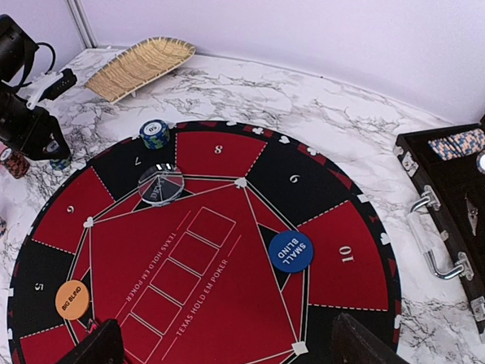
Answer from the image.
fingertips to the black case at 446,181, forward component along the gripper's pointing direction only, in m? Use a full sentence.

In the gripper's forward direction, the gap from the tips to the black case at 446,181 measures 0.203 meters.

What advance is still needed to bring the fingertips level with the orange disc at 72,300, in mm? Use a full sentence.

Ignoring sideways offset, the orange disc at 72,300 is ahead of the fingertips along the gripper's axis by 132 millimeters.

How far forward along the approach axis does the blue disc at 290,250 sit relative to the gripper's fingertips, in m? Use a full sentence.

To be level with the blue disc at 290,250, the gripper must still advance 0.172 meters.

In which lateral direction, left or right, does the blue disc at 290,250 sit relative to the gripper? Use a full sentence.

To line up with the blue disc at 290,250, the gripper must shift right.

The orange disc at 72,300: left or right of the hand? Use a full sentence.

With respect to the fingers, the orange disc at 72,300 is located on the left.

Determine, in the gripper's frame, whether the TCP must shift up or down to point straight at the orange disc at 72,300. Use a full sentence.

For pointing at the orange disc at 72,300, the required vertical shift in the end effector's frame is down.

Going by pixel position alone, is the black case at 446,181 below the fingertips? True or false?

False.

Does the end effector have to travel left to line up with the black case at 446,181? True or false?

false

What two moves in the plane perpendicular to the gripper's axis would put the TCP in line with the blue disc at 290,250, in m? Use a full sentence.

Aligning the claw with the blue disc at 290,250 in gripper coordinates takes 0.070 meters to the right and 0.094 meters down.

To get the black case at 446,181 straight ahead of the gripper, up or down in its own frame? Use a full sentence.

For pointing at the black case at 446,181, the required vertical shift in the gripper frame is down.

